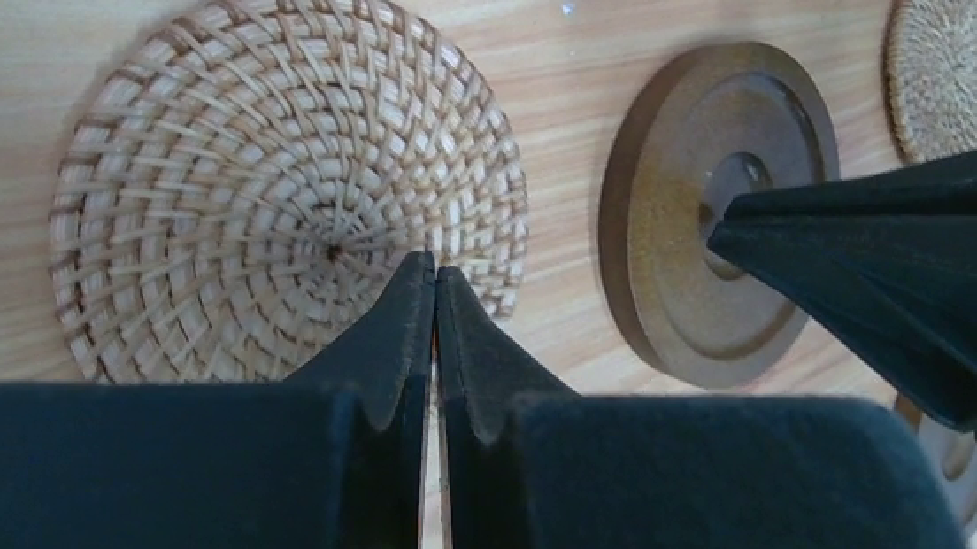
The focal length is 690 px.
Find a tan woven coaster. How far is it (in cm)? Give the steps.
Pixel: (296, 137)
Edge pixels: (52, 238), (506, 124)
Apparent span = sqrt((506 - 52)**2 + (238 - 124)**2) = 468 px
Physical span ~ 10.1 cm
Depth = focal length * physical span / apparent span = 690 * 10.1 / 468 = 14.9 cm
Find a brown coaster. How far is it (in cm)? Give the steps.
Pixel: (730, 123)
Edge pixels: (677, 377), (750, 43)
Apparent span = sqrt((750 - 677)**2 + (377 - 43)**2) = 342 px
Physical span ~ 10.6 cm
Depth = focal length * physical span / apparent span = 690 * 10.6 / 342 = 21.4 cm
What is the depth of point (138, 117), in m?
0.126
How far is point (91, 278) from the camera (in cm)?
12.5
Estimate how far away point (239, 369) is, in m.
0.141
